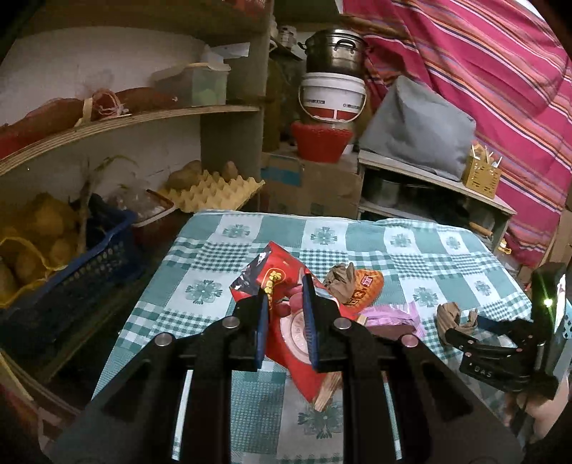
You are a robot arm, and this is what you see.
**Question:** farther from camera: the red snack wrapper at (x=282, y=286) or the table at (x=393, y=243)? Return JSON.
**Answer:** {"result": "table"}

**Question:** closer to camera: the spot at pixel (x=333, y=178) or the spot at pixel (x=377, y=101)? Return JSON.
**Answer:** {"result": "spot at pixel (x=333, y=178)"}

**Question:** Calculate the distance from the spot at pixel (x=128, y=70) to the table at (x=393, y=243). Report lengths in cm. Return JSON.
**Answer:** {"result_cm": 77.6}

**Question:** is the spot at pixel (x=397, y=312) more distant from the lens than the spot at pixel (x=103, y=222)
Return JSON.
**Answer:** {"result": false}

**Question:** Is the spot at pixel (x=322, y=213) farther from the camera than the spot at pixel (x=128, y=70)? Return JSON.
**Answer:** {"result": true}

